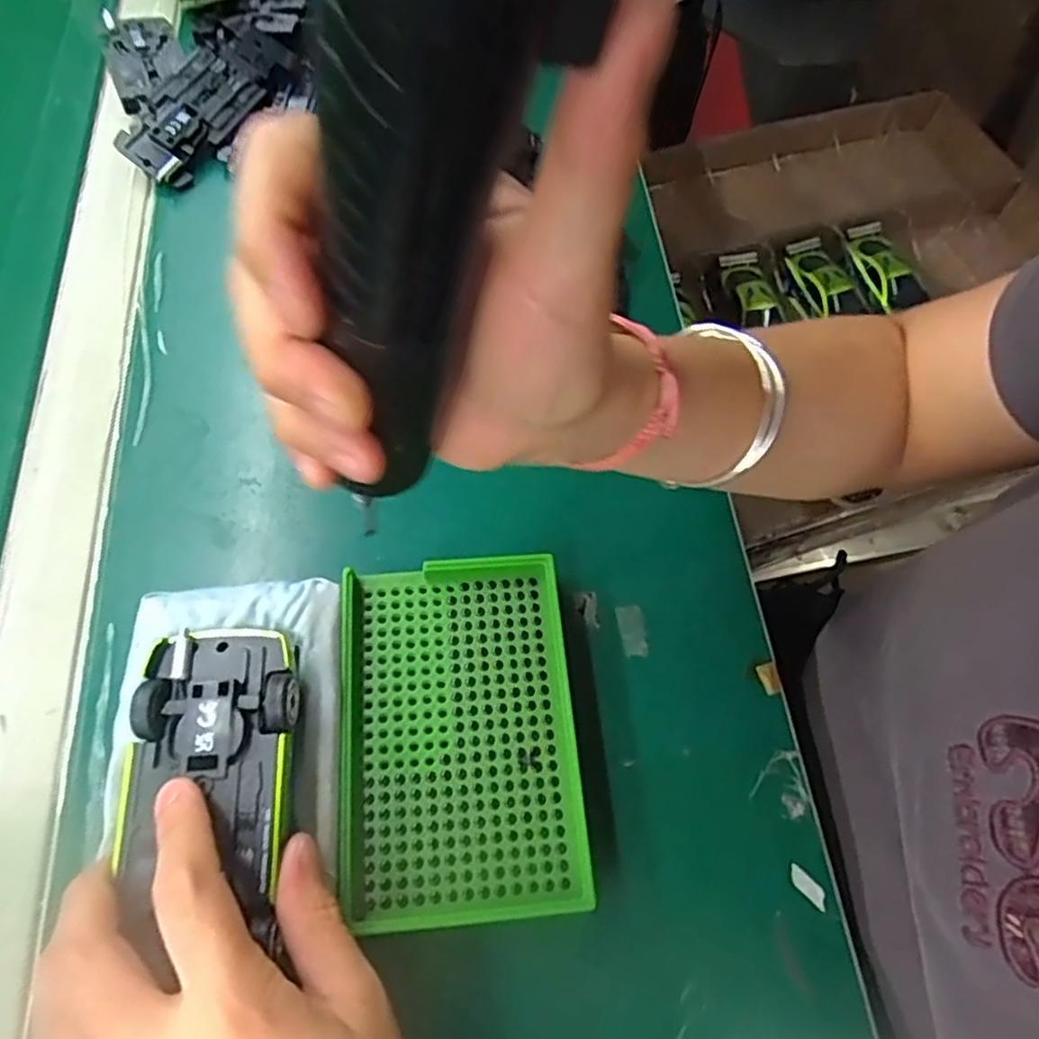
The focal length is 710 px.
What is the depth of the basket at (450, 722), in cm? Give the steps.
Edges: (464, 559), (464, 926)
Physical size ≈ 14.8 cm
Size in pixels = 926 − 559 = 367 px
Distance = focal length × physical size ÷ size in pixels = 710 × 14.8 ÷ 367 = 28.6 cm
